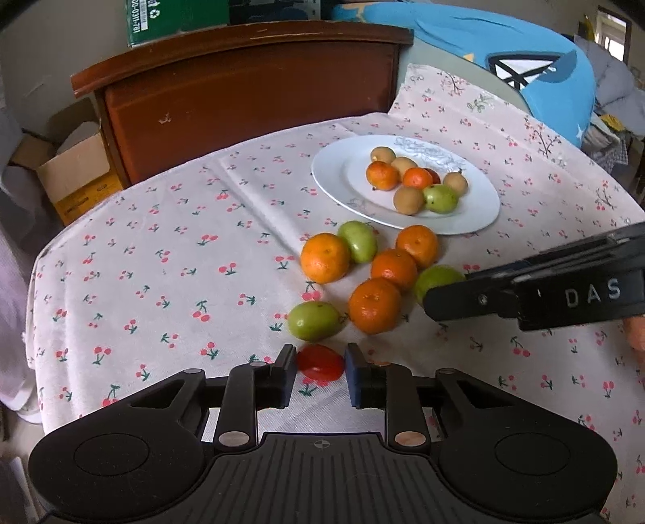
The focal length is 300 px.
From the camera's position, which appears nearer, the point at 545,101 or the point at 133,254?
the point at 133,254

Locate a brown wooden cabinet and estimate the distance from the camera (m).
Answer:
(250, 81), 0.310 m

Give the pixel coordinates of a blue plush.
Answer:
[503,48]

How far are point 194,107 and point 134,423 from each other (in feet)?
1.159

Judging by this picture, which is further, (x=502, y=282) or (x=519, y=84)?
(x=519, y=84)

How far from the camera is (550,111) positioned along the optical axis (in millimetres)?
260

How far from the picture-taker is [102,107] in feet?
0.746

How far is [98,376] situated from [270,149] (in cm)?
32.1

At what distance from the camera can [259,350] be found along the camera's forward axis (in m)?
0.177

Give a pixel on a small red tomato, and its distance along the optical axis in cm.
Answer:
(320, 362), 15.4 cm

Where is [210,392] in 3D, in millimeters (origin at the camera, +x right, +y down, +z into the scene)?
(-38, 39, 92)

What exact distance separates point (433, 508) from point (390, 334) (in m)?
0.146

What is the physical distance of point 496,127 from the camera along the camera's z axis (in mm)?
340

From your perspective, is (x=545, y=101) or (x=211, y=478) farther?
(x=545, y=101)

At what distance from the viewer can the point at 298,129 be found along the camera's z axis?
39.2 cm

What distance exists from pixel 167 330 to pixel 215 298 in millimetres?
42

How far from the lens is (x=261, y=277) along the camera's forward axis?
216 millimetres

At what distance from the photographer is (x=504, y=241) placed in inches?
9.75

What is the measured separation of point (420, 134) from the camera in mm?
414

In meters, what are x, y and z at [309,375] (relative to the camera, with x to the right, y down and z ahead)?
(-0.008, 0.052, 0.156)
